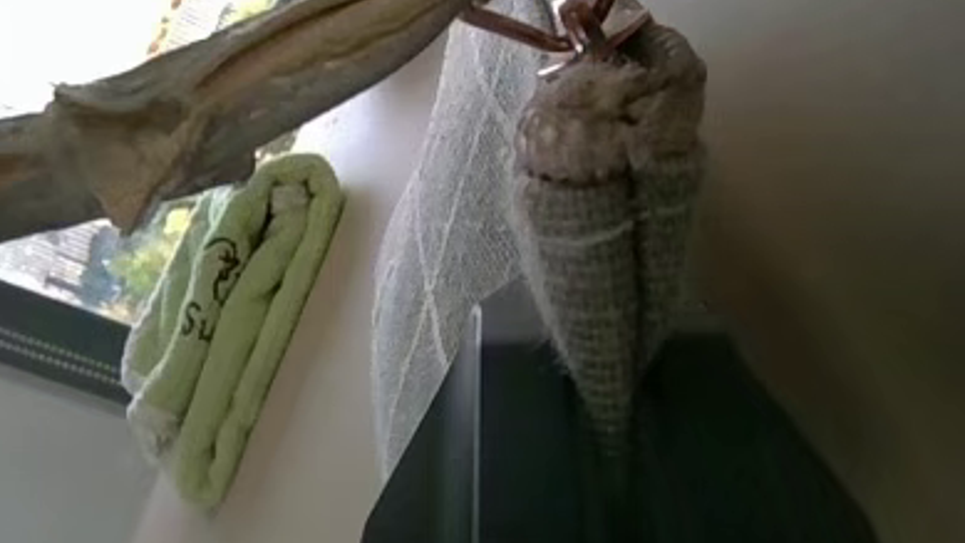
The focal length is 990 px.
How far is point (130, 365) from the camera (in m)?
0.425
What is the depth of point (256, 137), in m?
0.085
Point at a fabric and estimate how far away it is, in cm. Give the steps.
Location: (209, 338)
Edges: (159, 462), (284, 157)
Apparent size = sqrt((284 - 159)^2 + (462 - 157)^2) = 330 px
Physical size: about 13.5 cm
Depth = focal length * physical size / apparent size = 990 * 13.5 / 330 = 40.5 cm
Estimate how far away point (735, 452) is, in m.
0.066
